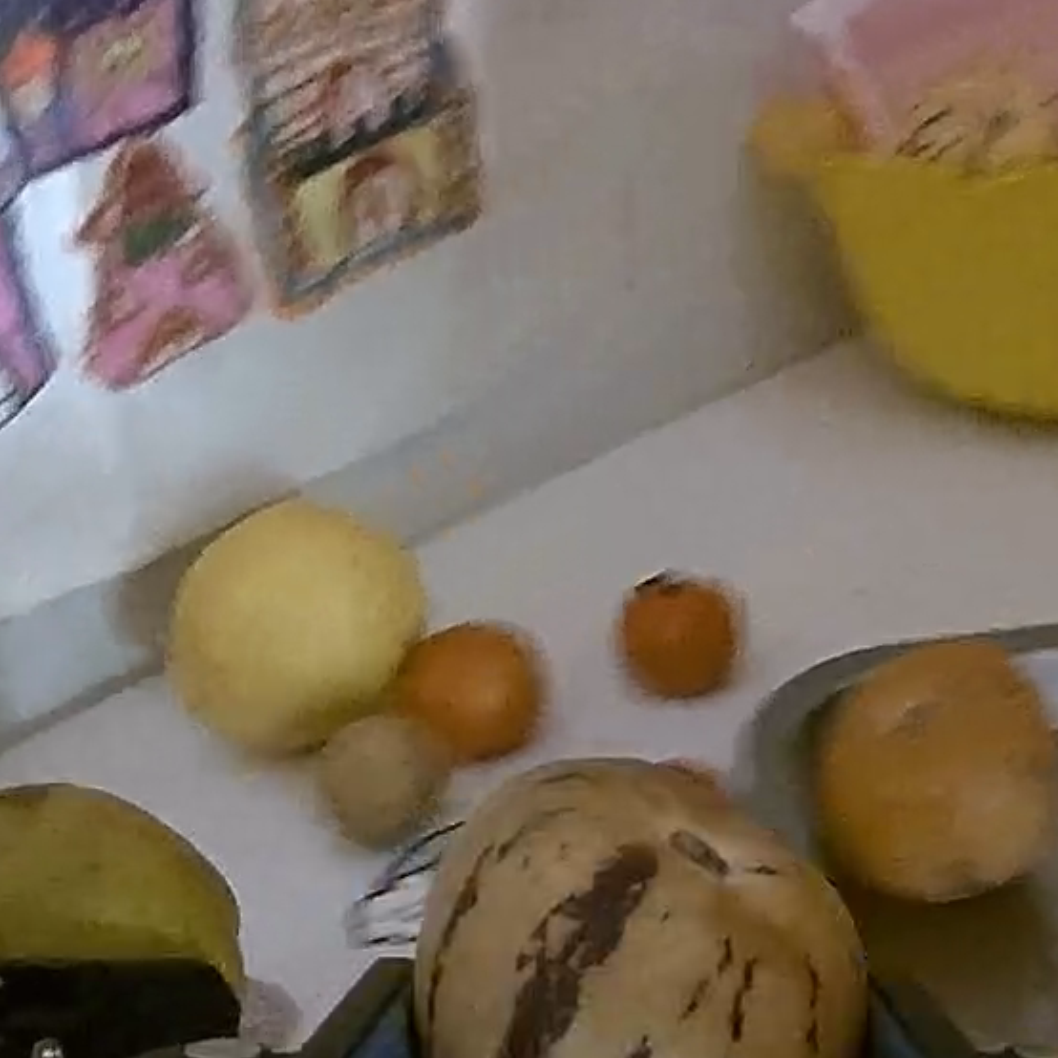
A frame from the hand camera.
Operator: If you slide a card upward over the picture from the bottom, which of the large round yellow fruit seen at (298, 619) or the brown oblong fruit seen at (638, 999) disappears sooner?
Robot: The brown oblong fruit.
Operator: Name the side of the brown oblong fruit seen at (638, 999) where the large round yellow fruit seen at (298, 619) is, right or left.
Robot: Left.
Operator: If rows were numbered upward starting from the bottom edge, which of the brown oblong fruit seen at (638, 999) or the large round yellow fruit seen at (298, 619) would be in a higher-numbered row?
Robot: The large round yellow fruit.
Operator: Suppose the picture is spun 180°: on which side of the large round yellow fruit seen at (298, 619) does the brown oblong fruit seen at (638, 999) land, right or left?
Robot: Left.
